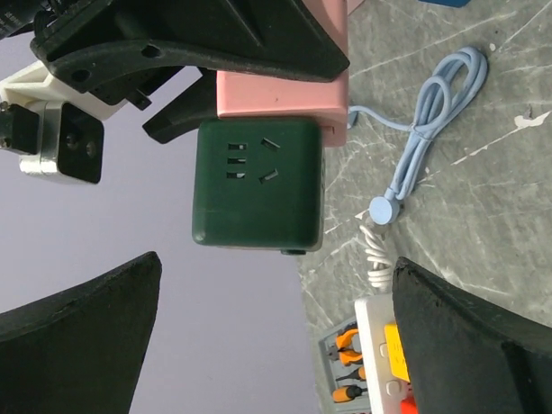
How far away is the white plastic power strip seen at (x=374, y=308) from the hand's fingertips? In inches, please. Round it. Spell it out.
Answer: Thirteen inches.
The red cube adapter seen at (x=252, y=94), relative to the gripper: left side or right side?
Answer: Left.
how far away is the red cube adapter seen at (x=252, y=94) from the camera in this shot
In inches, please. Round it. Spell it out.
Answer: Seven inches.
